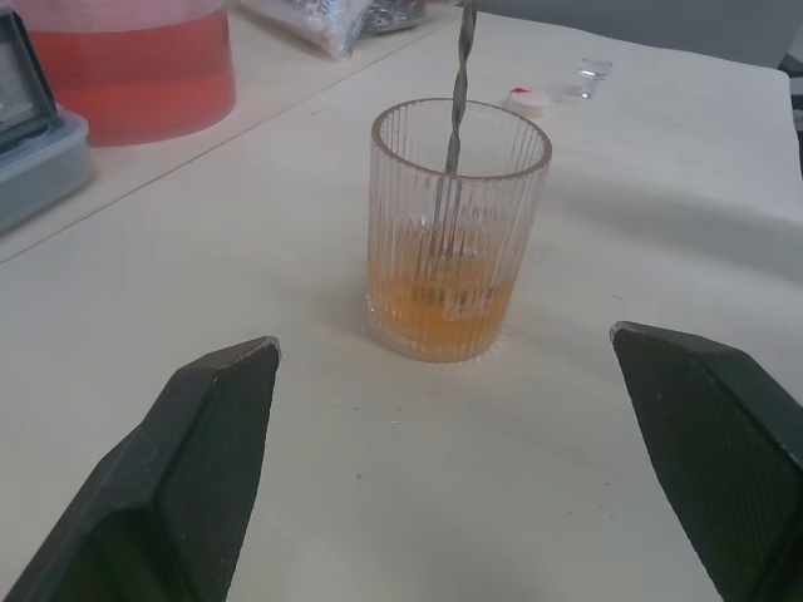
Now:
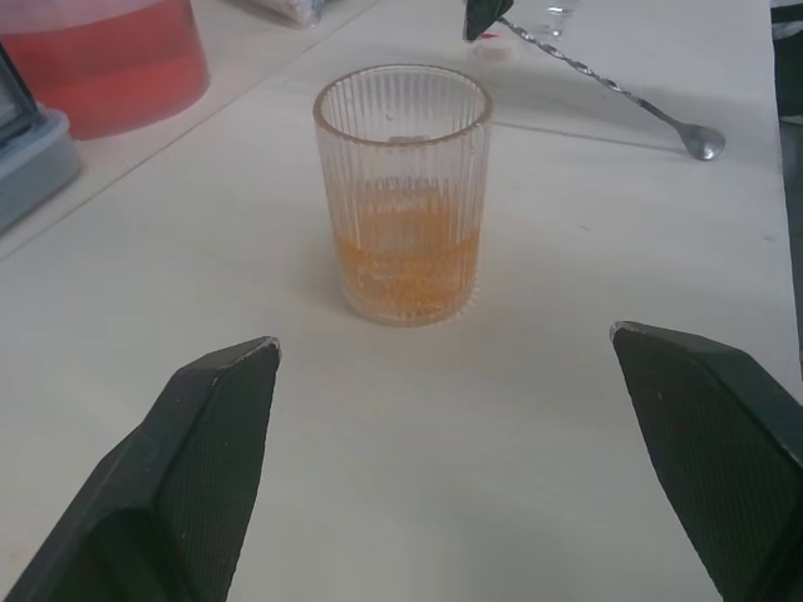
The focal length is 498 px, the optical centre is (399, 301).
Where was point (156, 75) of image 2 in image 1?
[184, 91]
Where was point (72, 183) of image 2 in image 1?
[81, 191]
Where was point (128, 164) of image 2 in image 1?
[144, 178]
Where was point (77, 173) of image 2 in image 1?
[88, 181]
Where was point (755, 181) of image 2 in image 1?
[792, 268]
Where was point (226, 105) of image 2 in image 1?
[251, 129]
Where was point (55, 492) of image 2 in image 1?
[23, 550]
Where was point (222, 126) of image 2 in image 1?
[246, 149]
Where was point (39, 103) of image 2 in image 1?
[59, 105]
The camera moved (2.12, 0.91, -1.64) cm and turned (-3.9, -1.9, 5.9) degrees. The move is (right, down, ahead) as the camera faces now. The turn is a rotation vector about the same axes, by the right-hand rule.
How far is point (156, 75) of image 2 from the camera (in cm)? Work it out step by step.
Match in image 1: (184, 91)
Lens distortion: small
With the camera's turn undone = (184, 91) rotated by (3.9, 1.9, -5.9) degrees = (175, 76)
Parallax in x = 175 − 156 = 19 px
Pixels from centre = 175 − 399 = -224 px
Depth = (focal length × move right − pixels from centre × move ahead) / parallax = (498 × 2.12 − (-224) × (-1.64)) / 19 = (1055.76 − 367.36) / 19 = 688.4 / 19 = 36.2 cm
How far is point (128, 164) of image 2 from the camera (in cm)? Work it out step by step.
Match in image 1: (144, 178)
Lens distortion: small
With the camera's turn undone = (144, 178) rotated by (3.9, 1.9, -5.9) degrees = (147, 170)
Parallax in x = 147 − 128 = 19 px
Pixels from centre = 147 − 399 = -252 px
Depth = (focal length × move right − pixels from centre × move ahead) / parallax = (498 × 2.12 − (-252) × (-1.64)) / 19 = (1055.76 − 413.28) / 19 = 642.48 / 19 = 33.8 cm
